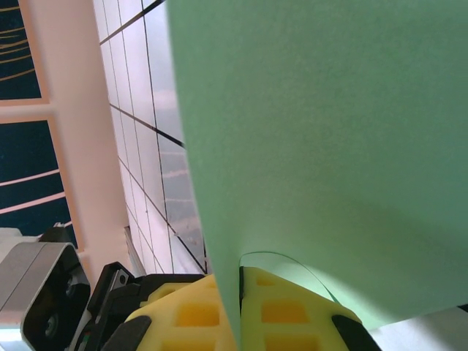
Which way is the green paper at (332, 112) from the fingertips, left or right, and how far?
28 millimeters right.
How much reach is still needed along the approach axis to get level with the green paper at (332, 112)?
20 millimeters.
